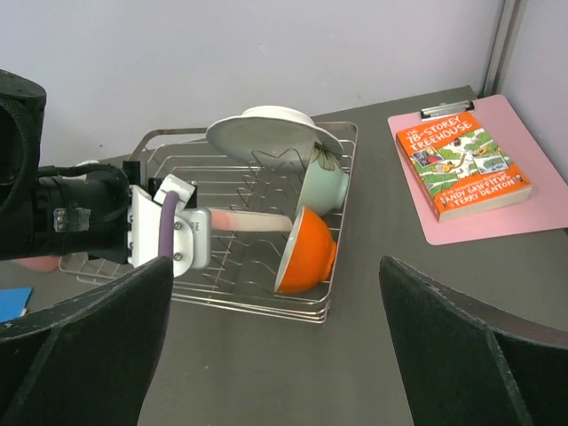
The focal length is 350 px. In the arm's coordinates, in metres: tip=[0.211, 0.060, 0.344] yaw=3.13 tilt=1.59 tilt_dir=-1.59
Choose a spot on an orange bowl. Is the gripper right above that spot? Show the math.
Orange bowl: pixel (311, 248)
Spot straight below the gripper: (347, 420)
Gap right in the picture: about -0.013 m
Gap up in the picture: about 0.162 m
Picture right, in the arm's axes = (cos(yaw), sin(yaw)) = (cos(3.13), sin(3.13)) = (-1.000, 0.012)
Picture up, in the arm's axes = (-sin(yaw), cos(yaw)) = (-0.012, -1.000)
Move = gap right * picture right + gap up * picture up = -0.013 * (-1.000, 0.012) + 0.162 * (-0.012, -1.000) = (0.011, -0.162) m
Target = tip + move = (0.211, 0.060) + (0.011, -0.162) = (0.222, -0.102) m
Distance to move = sqrt(0.011^2 + (-0.162)^2) = 0.162 m
Lined up (within 0.02 m)? 0.162 >= 0.02, so no
